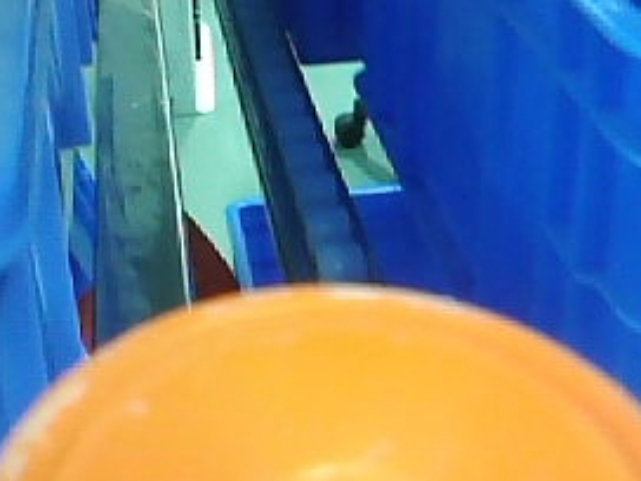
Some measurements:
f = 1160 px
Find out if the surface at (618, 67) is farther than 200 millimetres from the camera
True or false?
True.
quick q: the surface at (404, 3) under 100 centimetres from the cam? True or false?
True.
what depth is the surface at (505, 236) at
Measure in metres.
0.406 metres from the camera.
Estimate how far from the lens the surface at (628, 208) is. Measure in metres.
Close to 0.301 metres.
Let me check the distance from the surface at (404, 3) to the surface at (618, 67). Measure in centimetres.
About 24.2 centimetres, straight-line.
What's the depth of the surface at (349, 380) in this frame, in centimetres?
9.1 centimetres from the camera.
